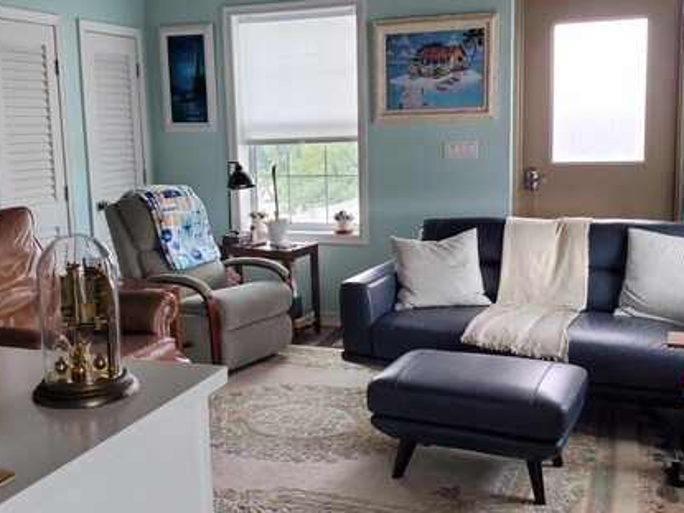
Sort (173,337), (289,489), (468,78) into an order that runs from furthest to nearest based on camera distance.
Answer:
(468,78)
(173,337)
(289,489)

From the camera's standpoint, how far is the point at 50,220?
479 cm

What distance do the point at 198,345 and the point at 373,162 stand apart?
5.84 ft

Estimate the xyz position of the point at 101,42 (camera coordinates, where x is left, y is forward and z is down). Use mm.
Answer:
(1576, 5206, -1403)

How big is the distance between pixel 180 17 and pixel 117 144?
3.25 ft

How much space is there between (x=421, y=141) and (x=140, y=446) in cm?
404

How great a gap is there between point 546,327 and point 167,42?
3407 mm

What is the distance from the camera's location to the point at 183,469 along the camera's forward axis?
1433mm

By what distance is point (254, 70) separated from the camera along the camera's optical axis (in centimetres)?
550

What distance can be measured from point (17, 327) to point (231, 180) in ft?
6.81

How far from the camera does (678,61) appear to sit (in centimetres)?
468

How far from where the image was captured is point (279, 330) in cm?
455

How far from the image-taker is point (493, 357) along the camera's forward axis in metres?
3.19

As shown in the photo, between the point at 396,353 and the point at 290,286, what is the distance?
1106 millimetres

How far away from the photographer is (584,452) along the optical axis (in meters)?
3.31

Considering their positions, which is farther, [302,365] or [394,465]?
[302,365]

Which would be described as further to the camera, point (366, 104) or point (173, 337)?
point (366, 104)

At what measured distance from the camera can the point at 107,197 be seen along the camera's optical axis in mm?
5310

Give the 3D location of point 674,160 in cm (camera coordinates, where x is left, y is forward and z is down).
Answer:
(-192, 477, -56)

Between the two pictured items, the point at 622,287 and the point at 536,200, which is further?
the point at 536,200

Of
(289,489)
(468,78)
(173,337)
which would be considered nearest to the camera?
(289,489)

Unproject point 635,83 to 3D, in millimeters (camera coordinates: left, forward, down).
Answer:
(-1707, 4781, -1011)

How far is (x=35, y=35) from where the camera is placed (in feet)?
15.1
